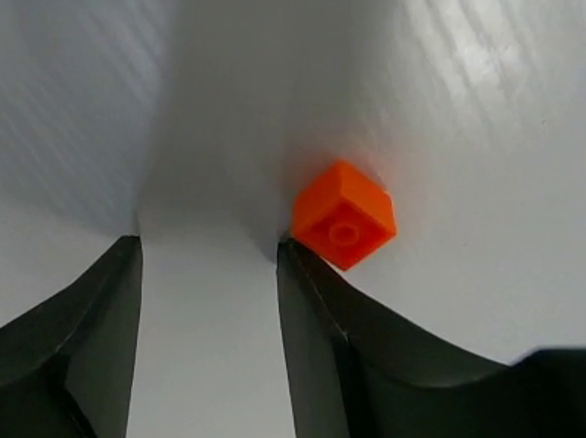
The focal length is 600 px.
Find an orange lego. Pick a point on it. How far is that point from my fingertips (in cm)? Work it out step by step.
Where the fingertips would meet: at (209, 245), depth: about 14.9 cm
Orange lego: at (345, 220), depth: about 12.5 cm
Forward = object depth - fingertip depth = 12.5 - 14.9 = -2.4 cm
Right of the fingertips: about 2.9 cm
Down from the fingertips: about -0.9 cm
Straight-line distance = sqrt(forward^2 + right^2 + down^2) = sqrt((-2.4)^2 + 2.9^2 + (-0.9)^2) = 3.9 cm
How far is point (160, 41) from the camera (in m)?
0.120
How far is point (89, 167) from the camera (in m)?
0.142
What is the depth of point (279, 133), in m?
0.129
